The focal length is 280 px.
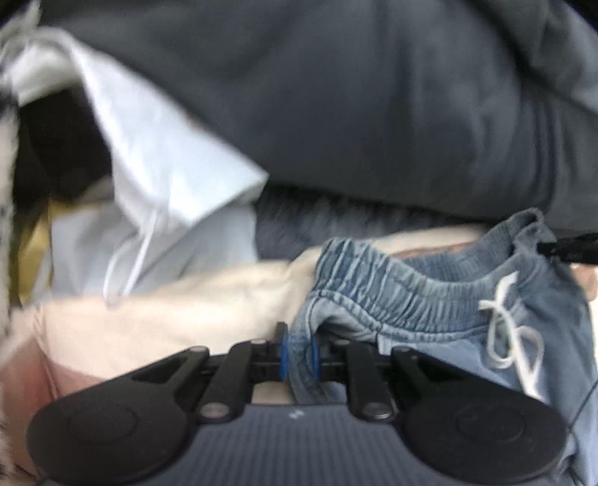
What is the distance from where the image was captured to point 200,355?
8.9cm

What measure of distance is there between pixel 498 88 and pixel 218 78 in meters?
0.200

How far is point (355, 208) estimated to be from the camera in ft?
0.775

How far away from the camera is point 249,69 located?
0.112m

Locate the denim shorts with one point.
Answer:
(430, 299)

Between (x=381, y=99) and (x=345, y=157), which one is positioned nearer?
(x=381, y=99)

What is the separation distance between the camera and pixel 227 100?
123mm

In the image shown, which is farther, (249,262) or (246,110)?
(249,262)

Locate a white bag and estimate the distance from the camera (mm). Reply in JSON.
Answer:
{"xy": [161, 168], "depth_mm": 101}

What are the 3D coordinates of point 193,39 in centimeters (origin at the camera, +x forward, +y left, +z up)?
(9.2, 4.9, 10.6)

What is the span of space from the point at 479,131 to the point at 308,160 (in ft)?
0.440

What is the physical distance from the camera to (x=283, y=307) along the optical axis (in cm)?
16.6

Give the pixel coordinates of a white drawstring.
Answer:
(512, 348)

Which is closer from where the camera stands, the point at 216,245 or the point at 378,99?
the point at 378,99

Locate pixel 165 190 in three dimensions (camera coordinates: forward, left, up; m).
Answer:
(0.099, 0.053, 0.029)

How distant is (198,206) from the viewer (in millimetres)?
113

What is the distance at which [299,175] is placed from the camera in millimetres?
183

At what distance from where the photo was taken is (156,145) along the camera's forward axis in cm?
10.2

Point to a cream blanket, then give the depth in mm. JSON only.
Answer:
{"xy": [187, 318], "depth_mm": 133}

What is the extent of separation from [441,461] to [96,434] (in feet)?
0.241

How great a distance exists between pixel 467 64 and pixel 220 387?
0.220 m
